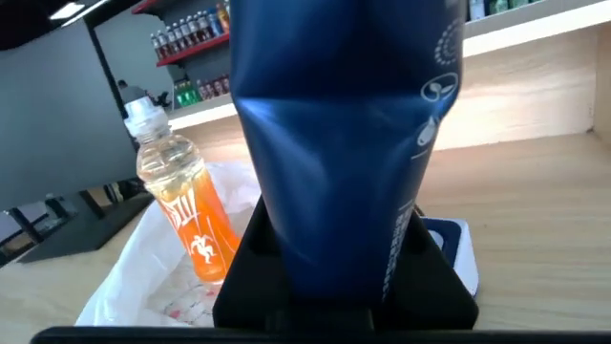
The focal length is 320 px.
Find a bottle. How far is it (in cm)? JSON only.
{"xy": [170, 167], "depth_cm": 32.7}
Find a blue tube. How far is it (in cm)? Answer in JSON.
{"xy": [347, 65], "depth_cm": 4.2}
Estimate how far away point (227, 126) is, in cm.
66.6
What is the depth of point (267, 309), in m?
0.069
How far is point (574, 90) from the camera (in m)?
0.412
